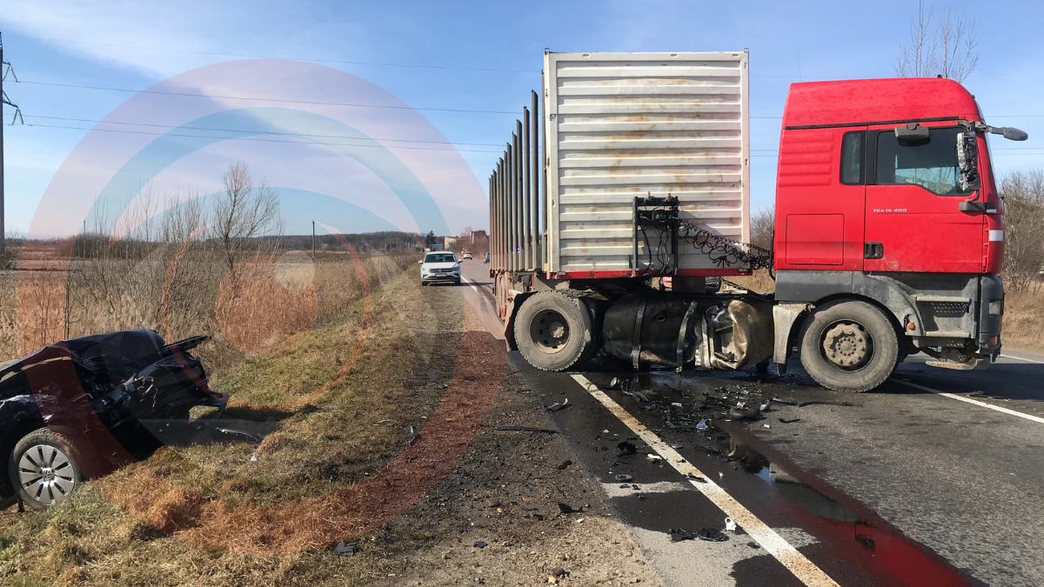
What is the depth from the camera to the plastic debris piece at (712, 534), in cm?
358.2
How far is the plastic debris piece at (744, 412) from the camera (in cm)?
650.0
